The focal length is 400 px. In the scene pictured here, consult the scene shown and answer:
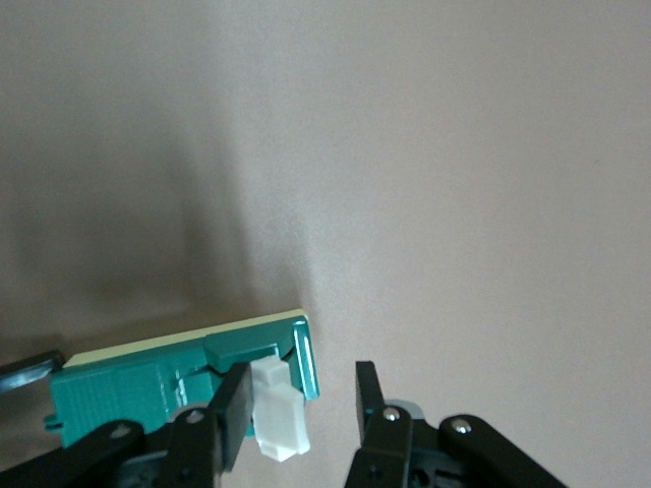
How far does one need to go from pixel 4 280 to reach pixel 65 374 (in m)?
0.060

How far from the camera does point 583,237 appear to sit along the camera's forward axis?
0.268 metres

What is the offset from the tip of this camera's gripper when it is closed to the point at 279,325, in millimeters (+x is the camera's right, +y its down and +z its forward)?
(-14, -19, 34)

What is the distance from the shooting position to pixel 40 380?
196 millimetres

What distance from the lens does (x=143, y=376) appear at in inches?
7.01

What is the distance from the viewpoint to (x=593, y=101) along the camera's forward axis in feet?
0.866

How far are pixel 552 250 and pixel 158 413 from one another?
0.254 meters

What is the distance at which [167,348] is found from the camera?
7.45 inches

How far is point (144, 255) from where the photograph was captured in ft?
0.671

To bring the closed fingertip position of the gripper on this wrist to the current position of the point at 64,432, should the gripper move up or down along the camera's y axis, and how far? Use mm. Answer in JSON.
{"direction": "down", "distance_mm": 23}

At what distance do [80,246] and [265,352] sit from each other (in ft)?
0.361

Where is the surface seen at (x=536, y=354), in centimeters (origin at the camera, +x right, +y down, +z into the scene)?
(14.1, 7.3, 26.4)

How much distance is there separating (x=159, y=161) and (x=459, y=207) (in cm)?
17.6

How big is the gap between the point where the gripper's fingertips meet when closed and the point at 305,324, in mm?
42

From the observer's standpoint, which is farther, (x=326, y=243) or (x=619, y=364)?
(x=619, y=364)

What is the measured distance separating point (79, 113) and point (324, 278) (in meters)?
0.152

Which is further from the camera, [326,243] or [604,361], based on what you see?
[604,361]

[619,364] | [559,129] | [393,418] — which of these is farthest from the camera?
[619,364]

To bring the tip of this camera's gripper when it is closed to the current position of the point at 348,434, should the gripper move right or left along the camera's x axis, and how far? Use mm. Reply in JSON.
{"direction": "right", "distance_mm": 23}

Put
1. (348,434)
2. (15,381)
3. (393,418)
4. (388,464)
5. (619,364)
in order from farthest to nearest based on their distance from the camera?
(619,364)
(348,434)
(15,381)
(393,418)
(388,464)

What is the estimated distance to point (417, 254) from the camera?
240mm

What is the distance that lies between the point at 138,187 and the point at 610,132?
0.997 ft

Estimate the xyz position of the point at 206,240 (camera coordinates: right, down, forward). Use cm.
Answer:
(-6.5, -0.3, 21.1)

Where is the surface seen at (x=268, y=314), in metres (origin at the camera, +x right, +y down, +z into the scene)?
(-0.034, 0.039, 0.221)

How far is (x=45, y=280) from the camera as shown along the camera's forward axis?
194mm

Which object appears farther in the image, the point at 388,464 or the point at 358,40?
the point at 358,40

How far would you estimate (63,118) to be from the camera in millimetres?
193
